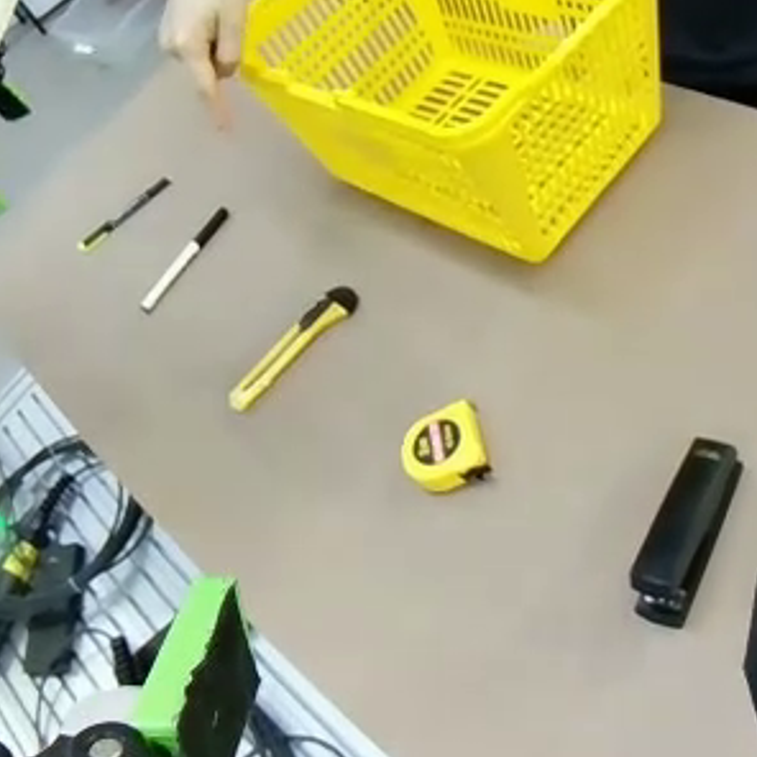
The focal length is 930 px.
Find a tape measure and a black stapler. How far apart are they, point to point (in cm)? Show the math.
Tape measure: pixel (443, 453), depth ≈ 66.0 cm
Black stapler: pixel (676, 551), depth ≈ 54.3 cm
Gap in the image plane ≈ 15.2 cm
Depth gap = 66.0 − 54.3 = 11.7 cm
Distance = √(gap in the image plane² + depth gap²) = √(15.2² + 11.7²) = 19.2 cm
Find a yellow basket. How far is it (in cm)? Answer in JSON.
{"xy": [453, 52], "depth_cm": 95.1}
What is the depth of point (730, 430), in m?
0.620
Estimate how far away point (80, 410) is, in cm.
85.5
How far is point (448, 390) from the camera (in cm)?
72.1
